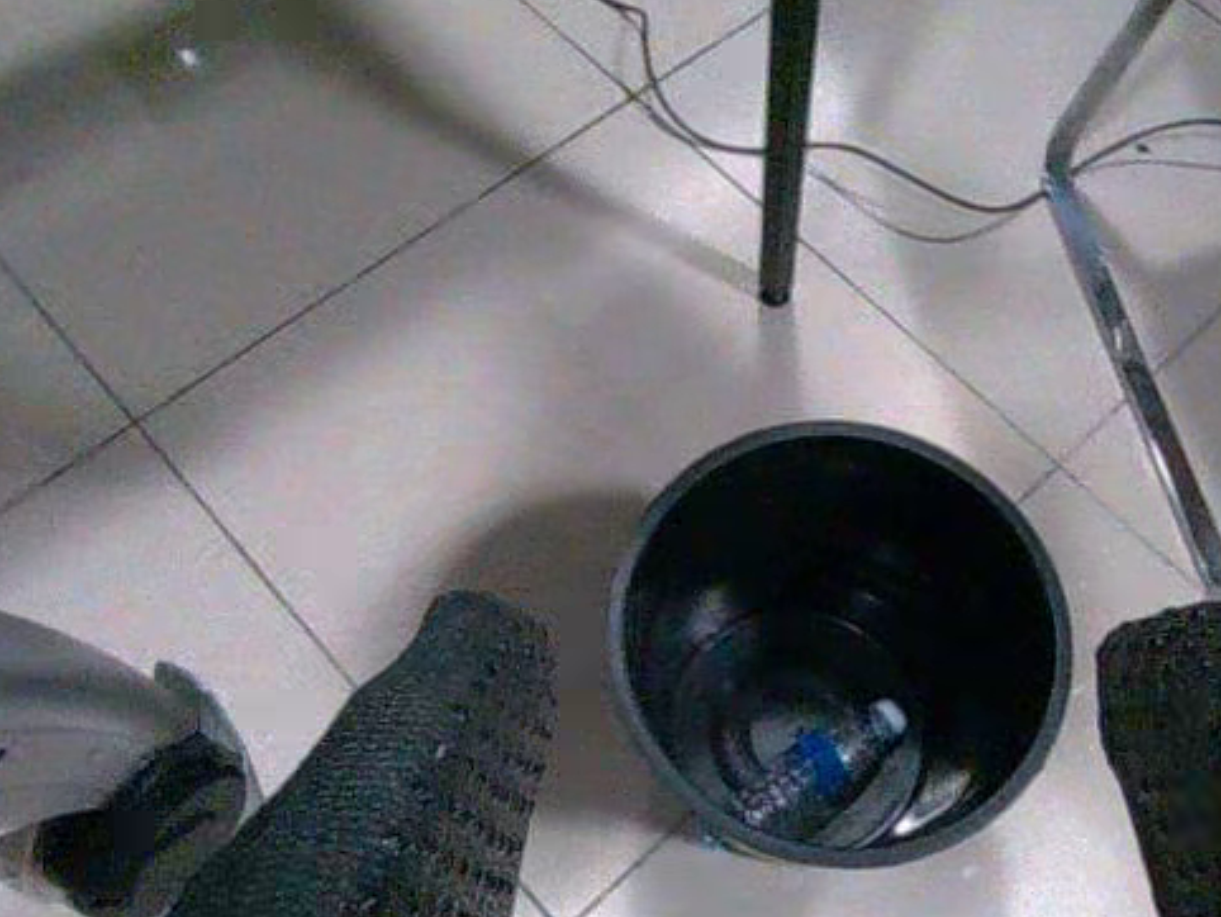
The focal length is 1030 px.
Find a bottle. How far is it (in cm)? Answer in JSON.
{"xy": [827, 763], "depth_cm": 69.6}
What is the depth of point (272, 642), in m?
0.74
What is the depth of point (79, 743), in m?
0.33
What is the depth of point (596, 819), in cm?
71.0
